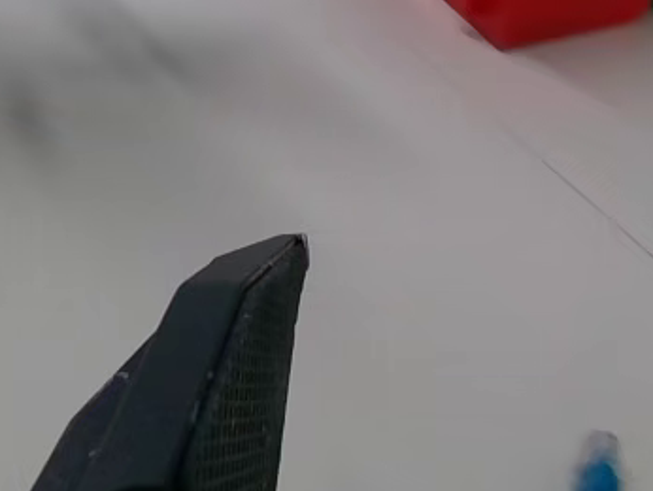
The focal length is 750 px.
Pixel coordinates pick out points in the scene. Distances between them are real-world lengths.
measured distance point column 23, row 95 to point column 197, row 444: 0.29 meters
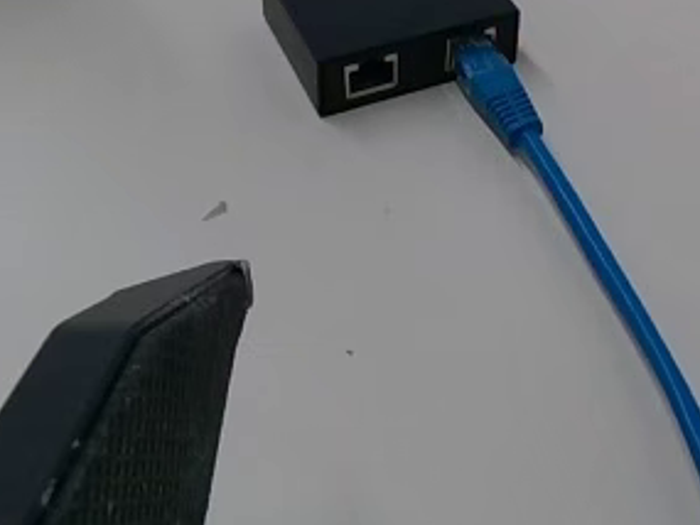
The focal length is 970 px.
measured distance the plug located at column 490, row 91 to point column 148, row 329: 0.16 meters
